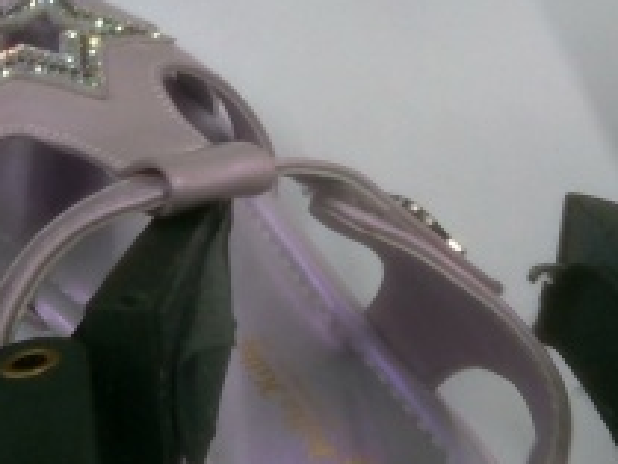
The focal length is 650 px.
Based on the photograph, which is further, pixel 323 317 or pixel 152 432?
pixel 323 317

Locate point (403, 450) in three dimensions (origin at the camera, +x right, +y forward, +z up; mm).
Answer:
(18, 121, -40)

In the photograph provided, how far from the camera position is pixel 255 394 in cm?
12.6

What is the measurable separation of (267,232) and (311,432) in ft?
0.165

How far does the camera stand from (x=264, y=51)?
0.648 ft

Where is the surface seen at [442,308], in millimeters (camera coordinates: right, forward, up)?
(23, 110, -13)

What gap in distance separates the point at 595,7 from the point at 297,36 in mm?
118

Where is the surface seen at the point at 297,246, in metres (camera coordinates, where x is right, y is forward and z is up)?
(-0.003, 0.151, -0.003)

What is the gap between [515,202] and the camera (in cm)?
17.9

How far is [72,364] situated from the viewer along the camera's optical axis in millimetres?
65

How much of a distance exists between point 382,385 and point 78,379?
7.9 centimetres

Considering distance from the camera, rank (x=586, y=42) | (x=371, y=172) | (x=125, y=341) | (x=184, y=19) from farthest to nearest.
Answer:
1. (x=586, y=42)
2. (x=184, y=19)
3. (x=371, y=172)
4. (x=125, y=341)

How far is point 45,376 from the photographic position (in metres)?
0.063

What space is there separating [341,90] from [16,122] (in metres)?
0.115

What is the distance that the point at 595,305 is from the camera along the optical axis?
0.086 metres

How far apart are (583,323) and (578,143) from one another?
121 mm

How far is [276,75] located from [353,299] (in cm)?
8.1

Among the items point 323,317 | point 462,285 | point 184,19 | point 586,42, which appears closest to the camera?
point 462,285

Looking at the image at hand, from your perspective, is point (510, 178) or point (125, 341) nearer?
point (125, 341)

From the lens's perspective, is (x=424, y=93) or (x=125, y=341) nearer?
(x=125, y=341)

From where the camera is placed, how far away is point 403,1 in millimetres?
220

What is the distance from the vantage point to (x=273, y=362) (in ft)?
0.433

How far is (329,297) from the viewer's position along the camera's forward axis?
14.3 centimetres
